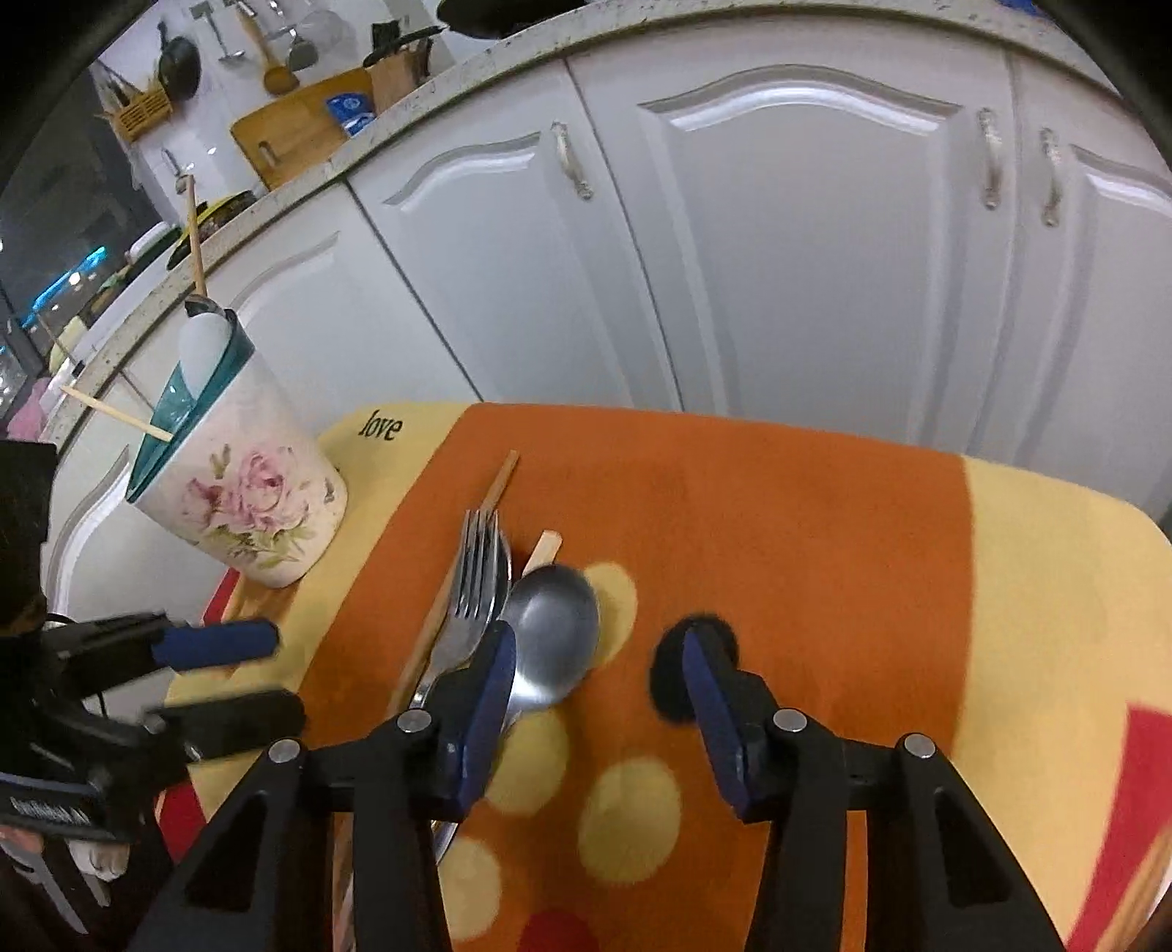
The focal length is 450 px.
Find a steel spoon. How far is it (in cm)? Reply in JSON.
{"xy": [549, 630], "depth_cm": 14.2}
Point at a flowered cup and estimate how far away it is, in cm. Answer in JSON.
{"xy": [241, 499], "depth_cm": 18.1}
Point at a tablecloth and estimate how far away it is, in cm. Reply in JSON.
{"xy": [806, 513], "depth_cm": 15.0}
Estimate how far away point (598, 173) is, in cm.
40.3
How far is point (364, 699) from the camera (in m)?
0.166
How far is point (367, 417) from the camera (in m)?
0.314
